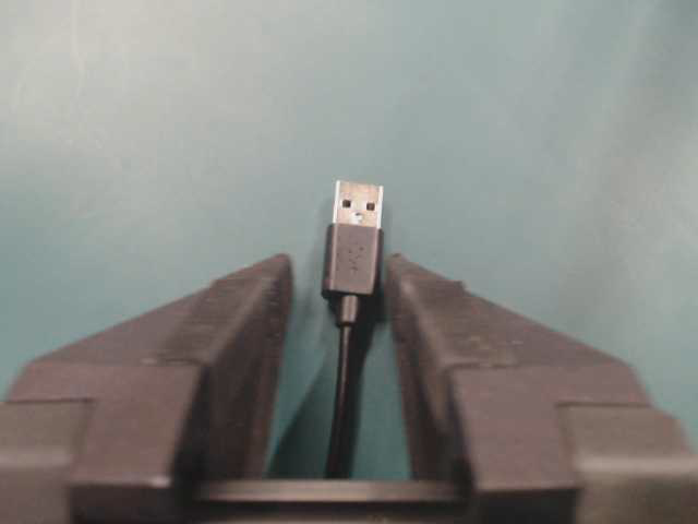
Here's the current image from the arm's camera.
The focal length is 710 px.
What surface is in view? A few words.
Plain blue-green surface
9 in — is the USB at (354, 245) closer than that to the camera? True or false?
True
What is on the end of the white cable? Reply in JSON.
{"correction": "the cable is black, not white", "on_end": "USB plug"}
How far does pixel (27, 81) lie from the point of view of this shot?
About 5.8 in
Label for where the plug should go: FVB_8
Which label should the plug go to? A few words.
FVB_8
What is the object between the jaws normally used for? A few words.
Connecting devices for data or power
